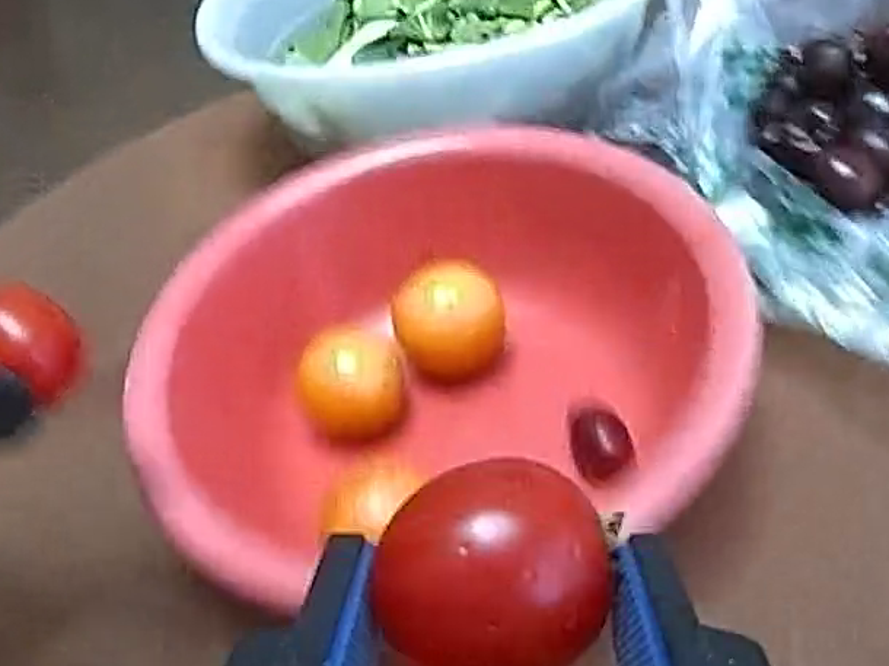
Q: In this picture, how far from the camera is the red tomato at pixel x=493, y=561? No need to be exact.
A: 107mm
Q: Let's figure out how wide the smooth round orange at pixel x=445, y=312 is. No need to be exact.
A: 38mm
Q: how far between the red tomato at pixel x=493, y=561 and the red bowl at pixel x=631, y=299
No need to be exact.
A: 209mm
